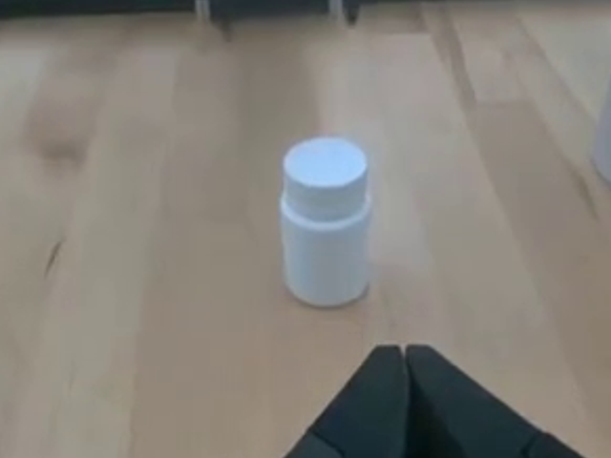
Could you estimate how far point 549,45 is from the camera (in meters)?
0.509

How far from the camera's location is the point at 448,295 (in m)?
0.320

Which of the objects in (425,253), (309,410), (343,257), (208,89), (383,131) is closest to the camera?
(309,410)

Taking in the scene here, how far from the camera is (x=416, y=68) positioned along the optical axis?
0.486m

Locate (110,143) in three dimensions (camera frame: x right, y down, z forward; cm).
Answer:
(-11.8, -5.1, 42.5)

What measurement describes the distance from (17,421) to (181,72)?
0.935ft

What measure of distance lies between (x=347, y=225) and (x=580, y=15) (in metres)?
0.370

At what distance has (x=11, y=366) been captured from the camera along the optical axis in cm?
29.6

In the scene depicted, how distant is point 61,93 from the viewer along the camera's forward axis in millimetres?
473

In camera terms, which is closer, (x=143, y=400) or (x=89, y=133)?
(x=143, y=400)

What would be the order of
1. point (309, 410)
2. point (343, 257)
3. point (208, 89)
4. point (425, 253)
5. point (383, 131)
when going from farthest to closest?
point (208, 89) → point (383, 131) → point (425, 253) → point (343, 257) → point (309, 410)

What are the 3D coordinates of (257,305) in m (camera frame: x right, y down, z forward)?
(-0.022, 0.036, 0.319)

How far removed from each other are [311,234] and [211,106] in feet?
0.641

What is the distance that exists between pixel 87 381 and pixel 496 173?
246 mm

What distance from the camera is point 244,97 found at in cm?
46.2

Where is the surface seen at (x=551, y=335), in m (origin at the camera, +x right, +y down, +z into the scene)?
(0.111, 0.048, 0.299)

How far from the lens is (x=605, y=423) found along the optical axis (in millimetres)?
263

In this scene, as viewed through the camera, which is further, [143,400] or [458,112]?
[458,112]

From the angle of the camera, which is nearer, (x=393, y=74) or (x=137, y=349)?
(x=137, y=349)

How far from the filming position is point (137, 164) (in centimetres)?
40.7

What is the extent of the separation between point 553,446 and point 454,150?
355 millimetres

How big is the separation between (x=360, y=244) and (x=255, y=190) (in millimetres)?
103

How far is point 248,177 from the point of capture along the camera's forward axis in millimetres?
395
